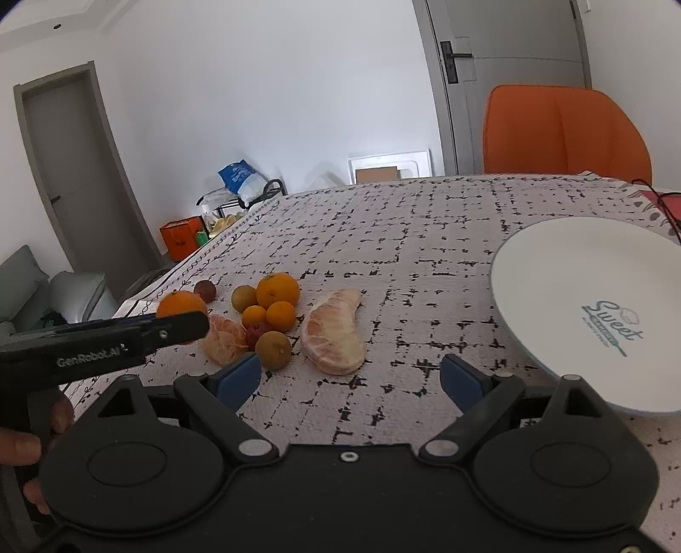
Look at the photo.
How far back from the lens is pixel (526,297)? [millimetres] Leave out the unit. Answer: 198
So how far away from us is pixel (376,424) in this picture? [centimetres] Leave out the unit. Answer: 16.6
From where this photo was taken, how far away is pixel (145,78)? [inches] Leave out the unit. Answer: 66.2
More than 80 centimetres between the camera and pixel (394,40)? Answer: Yep.
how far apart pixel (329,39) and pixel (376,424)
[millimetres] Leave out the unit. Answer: 1828
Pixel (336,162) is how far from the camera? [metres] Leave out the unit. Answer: 1.778
